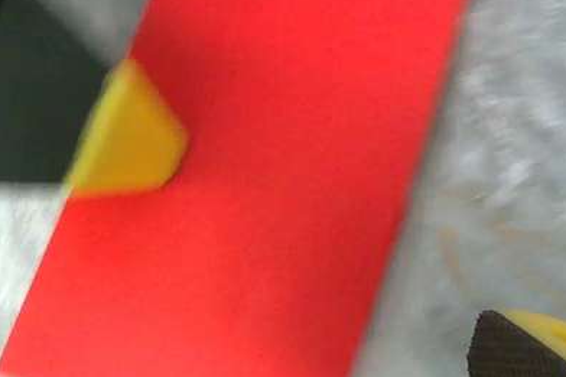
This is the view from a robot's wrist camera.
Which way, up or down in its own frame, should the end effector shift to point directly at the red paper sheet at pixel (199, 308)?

down

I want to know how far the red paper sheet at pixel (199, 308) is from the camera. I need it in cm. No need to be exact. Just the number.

17

